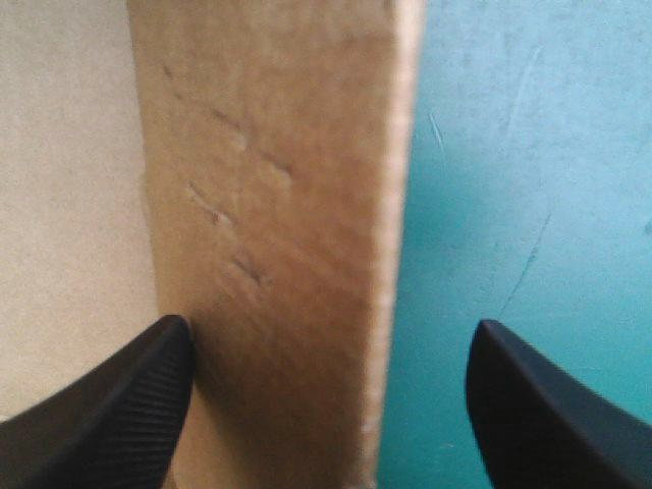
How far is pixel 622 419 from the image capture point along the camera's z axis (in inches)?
3.11

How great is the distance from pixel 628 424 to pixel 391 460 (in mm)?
135

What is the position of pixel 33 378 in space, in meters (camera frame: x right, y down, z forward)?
(-0.112, 0.061, 0.196)

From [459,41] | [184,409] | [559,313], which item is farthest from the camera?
[559,313]

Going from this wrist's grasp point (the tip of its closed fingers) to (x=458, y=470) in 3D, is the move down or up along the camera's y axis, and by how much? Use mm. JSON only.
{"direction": "down", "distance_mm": 63}

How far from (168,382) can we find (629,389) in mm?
160

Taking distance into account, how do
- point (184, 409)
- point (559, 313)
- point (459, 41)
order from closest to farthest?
1. point (184, 409)
2. point (459, 41)
3. point (559, 313)

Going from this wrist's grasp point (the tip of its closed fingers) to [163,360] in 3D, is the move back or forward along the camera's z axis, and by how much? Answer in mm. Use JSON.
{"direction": "back", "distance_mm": 21}

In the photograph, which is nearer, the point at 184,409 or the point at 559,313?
the point at 184,409

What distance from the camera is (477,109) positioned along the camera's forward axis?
0.507ft

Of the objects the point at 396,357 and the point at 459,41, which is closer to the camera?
the point at 459,41

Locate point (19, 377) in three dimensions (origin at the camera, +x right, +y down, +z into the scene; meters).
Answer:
(-0.117, 0.061, 0.196)

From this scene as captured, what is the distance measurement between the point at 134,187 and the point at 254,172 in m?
0.105

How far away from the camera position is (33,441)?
6.9cm

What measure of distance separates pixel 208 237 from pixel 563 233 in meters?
0.119

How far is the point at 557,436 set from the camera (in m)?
0.080

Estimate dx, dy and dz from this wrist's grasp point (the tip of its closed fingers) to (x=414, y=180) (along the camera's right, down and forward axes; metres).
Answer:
(0.028, -0.045, 0.041)

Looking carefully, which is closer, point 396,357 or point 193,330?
point 193,330

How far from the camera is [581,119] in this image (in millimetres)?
153

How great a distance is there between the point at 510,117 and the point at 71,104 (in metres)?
0.138

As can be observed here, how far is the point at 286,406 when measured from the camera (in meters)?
0.086

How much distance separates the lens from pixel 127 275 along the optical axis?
0.180 meters

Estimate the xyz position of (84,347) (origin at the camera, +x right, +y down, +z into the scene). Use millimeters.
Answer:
(-90, 48, 190)

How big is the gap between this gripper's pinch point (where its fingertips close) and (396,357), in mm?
67

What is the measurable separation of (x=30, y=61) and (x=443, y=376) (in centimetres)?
17.4

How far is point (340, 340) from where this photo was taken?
0.235ft

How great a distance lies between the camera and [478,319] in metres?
0.176
